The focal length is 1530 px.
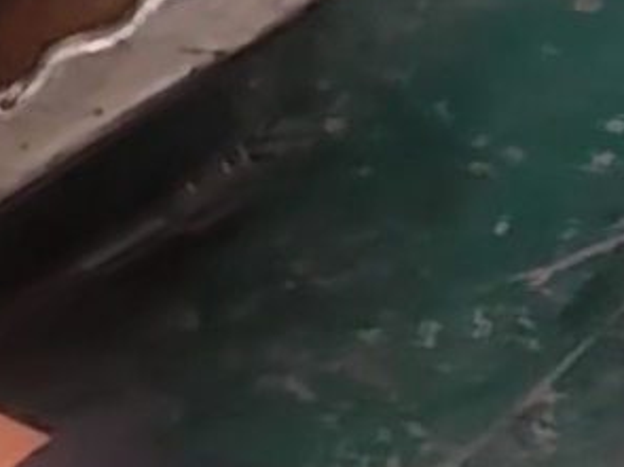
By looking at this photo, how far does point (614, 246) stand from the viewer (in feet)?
1.459

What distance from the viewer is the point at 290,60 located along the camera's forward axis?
43.7 cm

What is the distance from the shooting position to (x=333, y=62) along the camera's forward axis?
43.8 cm

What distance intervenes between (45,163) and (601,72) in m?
0.179

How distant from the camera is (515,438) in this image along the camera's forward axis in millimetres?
454

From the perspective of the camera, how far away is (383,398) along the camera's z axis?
17.87 inches

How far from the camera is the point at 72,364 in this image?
445 millimetres

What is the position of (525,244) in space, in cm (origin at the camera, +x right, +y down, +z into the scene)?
(6.3, 0.3, 44.7)

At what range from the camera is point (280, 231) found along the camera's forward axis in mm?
447

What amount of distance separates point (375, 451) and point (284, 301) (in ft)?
0.173

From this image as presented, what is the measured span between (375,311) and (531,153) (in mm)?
66

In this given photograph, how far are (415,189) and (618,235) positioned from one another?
6.1 cm

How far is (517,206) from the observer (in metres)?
0.446

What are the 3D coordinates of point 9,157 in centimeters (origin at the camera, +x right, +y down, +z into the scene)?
(-6.6, -1.7, 33.8)

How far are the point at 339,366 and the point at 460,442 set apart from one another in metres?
0.043

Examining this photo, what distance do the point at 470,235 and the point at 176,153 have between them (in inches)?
3.49

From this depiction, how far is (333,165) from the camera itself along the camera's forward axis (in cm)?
44.4

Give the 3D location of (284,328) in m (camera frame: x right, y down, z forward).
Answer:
(-0.008, 0.028, 0.451)
